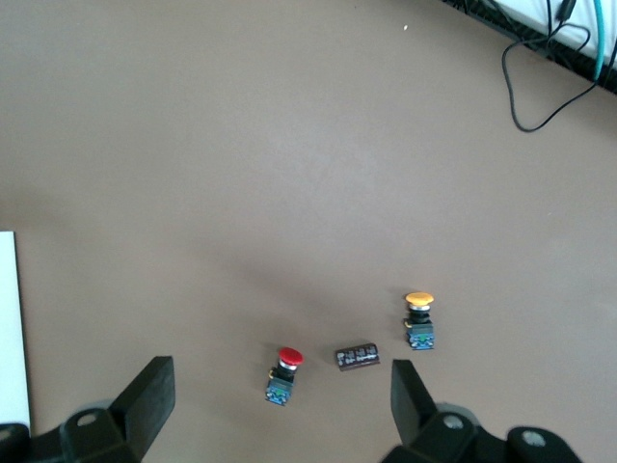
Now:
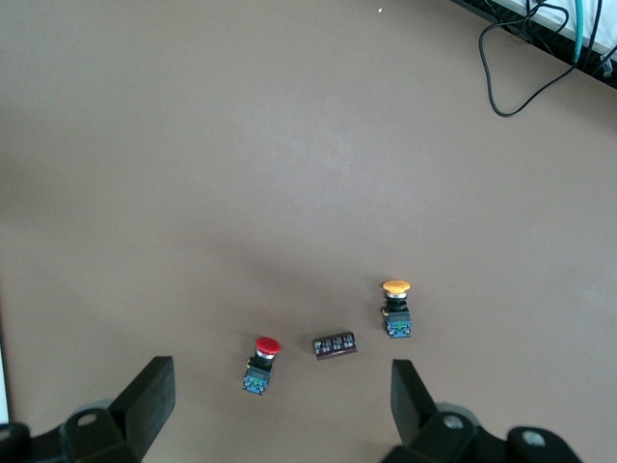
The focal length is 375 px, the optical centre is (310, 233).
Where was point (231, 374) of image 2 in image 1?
[254, 385]
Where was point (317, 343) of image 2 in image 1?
[340, 355]
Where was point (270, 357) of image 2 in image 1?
[293, 368]
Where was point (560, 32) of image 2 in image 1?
[581, 50]
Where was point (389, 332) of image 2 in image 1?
[412, 344]
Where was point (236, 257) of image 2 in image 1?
[260, 267]
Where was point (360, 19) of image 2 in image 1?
[385, 36]
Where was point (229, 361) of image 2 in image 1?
[252, 371]
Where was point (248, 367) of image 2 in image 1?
[270, 378]
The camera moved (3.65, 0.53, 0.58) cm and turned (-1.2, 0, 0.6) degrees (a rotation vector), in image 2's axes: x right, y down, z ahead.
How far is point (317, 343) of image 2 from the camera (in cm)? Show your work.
Same point in image 1: (340, 355)
Lens distortion: small
Corrected for the turn = (340, 355) rotated by (1.2, 0, -0.6) degrees = (341, 346)
Parallax in x = 341 − 317 = 24 px
Pixels from centre = 341 − 310 = 31 px
Depth = (focal length × move right − pixels from centre × move ahead) ÷ parallax = (375 × 3.65 − 31 × 0.58) ÷ 24 = (1368.75 − 17.98) ÷ 24 = 1350.77 ÷ 24 = 56.3 cm
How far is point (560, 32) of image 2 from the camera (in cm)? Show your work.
Same point in image 1: (581, 50)
Lens distortion: small
Corrected for the turn = (581, 50) rotated by (1.2, 0, -0.6) degrees = (582, 37)
Parallax in x = 582 − 560 = 22 px
Pixels from centre = 582 − 310 = 272 px
Depth = (focal length × move right − pixels from centre × move ahead) ÷ parallax = (375 × 3.65 − 272 × 0.58) ÷ 22 = (1368.75 − 157.76) ÷ 22 = 1210.99 ÷ 22 = 55.0 cm
